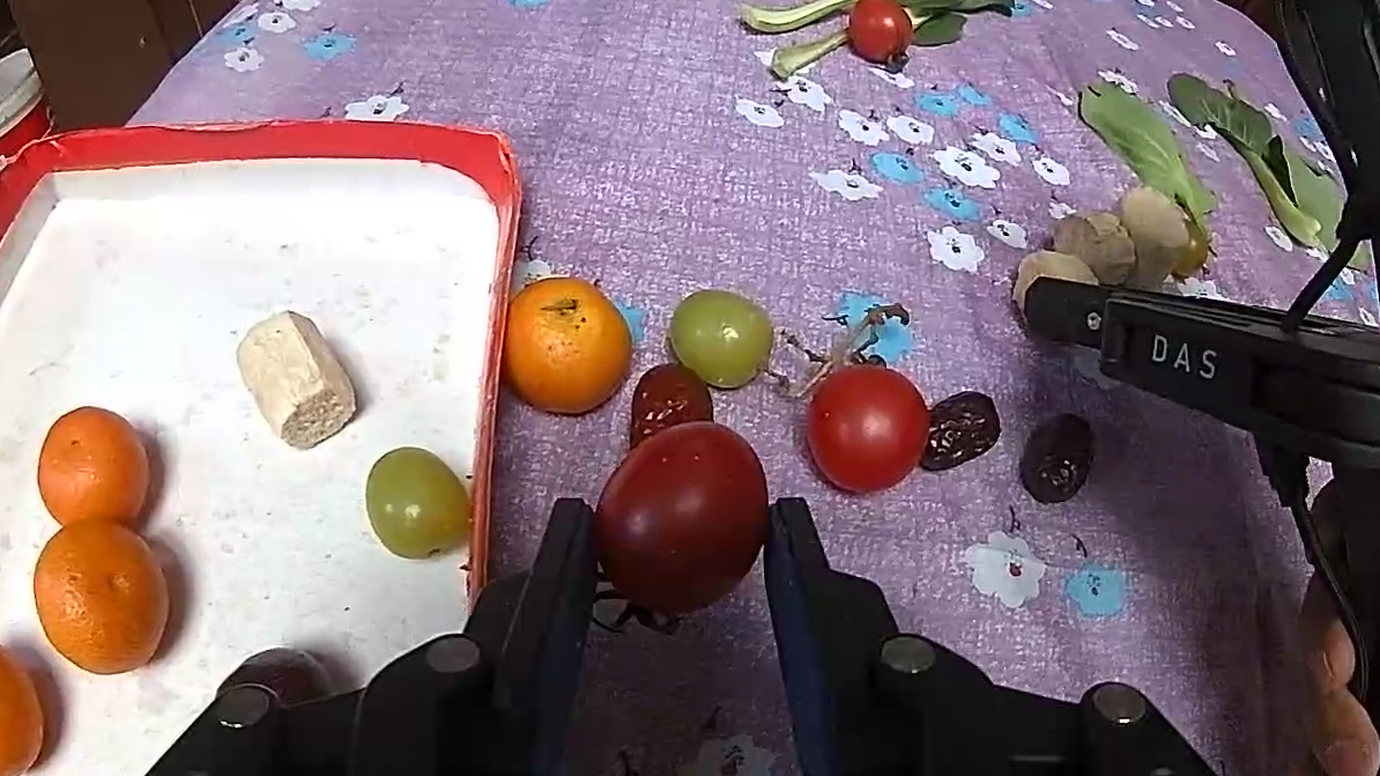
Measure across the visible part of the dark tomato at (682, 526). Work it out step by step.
Actual size ≈ 3.1 cm
Edges: (650, 434), (710, 605)
Apparent size = √((710 - 650)² + (605 - 434)²) = 181 px
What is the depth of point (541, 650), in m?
0.081
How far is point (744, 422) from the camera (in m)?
0.194
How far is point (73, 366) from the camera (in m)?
0.166
